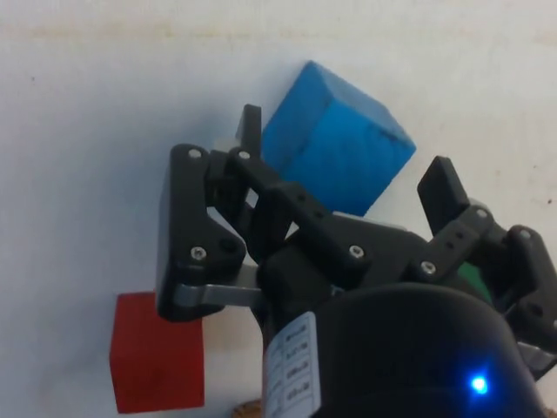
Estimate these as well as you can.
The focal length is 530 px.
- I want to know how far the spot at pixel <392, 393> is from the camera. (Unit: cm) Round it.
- 10 cm
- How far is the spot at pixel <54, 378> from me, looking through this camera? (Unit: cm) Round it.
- 35 cm
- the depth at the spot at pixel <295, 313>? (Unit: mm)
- 127 mm
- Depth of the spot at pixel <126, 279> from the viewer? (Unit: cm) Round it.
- 31 cm
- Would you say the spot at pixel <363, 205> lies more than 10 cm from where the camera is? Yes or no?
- yes
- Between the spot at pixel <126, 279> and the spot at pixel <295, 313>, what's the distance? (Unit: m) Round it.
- 0.21 m
